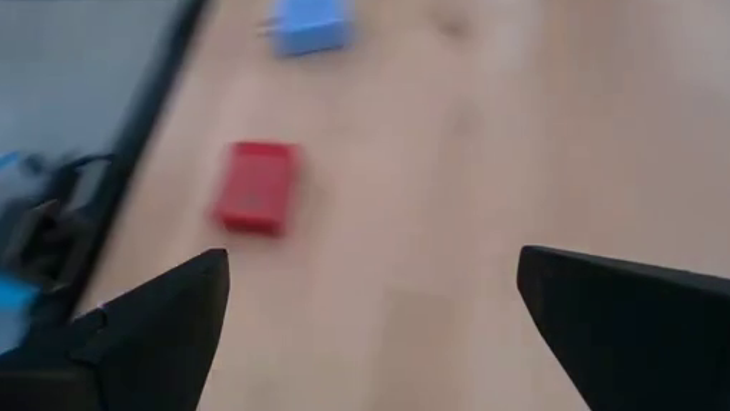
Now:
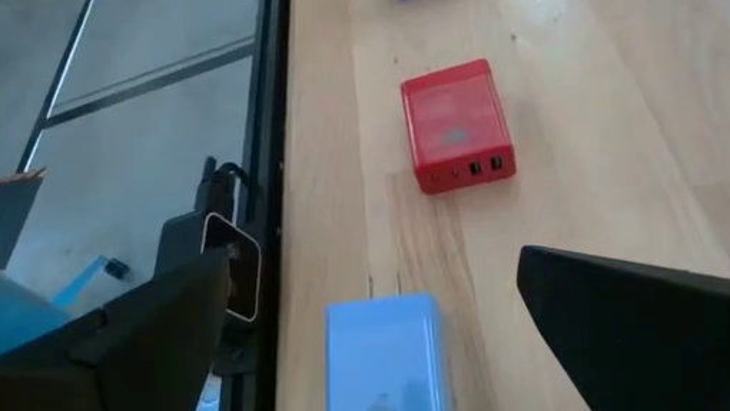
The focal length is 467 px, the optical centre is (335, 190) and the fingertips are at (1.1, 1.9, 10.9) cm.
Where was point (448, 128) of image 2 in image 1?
[248, 190]
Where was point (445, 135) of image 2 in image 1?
[243, 195]
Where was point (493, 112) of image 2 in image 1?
[280, 191]
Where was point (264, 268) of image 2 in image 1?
[93, 242]
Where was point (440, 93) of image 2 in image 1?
[255, 161]
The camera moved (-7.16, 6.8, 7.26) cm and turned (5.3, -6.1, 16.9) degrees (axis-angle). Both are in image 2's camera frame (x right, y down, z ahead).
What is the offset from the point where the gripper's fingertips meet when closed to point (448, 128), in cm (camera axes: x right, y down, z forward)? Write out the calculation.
Same point in image 1: (248, 190)
Lens distortion: small
Without the rotation = (248, 190) rotated by (-5.3, 6.1, -16.9) degrees = (308, 250)
Shift in x = 308 − 448 = -140 px
Pixels from centre = 308 − 335 = -27 px
Depth = (focal length × move right − pixels from centre × move ahead) ÷ shift = (467 × (-7.16) − (-27) × 7.26) ÷ (-140) = (-3343.72 − (-196.02)) ÷ (-140) = -3147.7 ÷ (-140) = 22.5 cm
Right of the camera = (x − centre x) × depth ÷ focal length = (448 − 335) × 22.5 ÷ 467 = 5.4 cm
Down from the camera = (y − centre y) × depth ÷ focal length = (128 − 190) × 22.5 ÷ 467 = -3.0 cm
From the fingertips = (right, down, depth) − fingertips = (5.4, -3.0, 22.5) − (1.1, 1.9, 10.9) = (4.3, -4.9, 11.6) cm
Would closing now pinch that exact spot? no
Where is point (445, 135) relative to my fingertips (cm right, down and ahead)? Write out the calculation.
Same point in image 1: (243, 195)
Lens distortion: small
Without the rotation = (243, 195) rotated by (-5.3, 6.1, -16.9) degrees = (304, 257)
Shift in x = 304 − 445 = -141 px
Pixels from centre = 304 − 335 = -31 px
Depth = (focal length × move right − pixels from centre × move ahead) ÷ shift = (467 × (-7.16) − (-31) × 7.26) ÷ (-141) = (-3343.72 − (-225.06)) ÷ (-141) = -3118.66 ÷ (-141) = 22.1 cm
Right of the camera = (x − centre x) × depth ÷ focal length = (445 − 335) × 22.1 ÷ 467 = 5.2 cm
Down from the camera = (y − centre y) × depth ÷ focal length = (135 − 190) × 22.1 ÷ 467 = -2.6 cm
From the fingertips = (right, down, depth) − fingertips = (5.2, -2.6, 22.1) − (1.1, 1.9, 10.9) = (4.1, -4.5, 11.2) cm
Would closing now pinch that exact spot? no
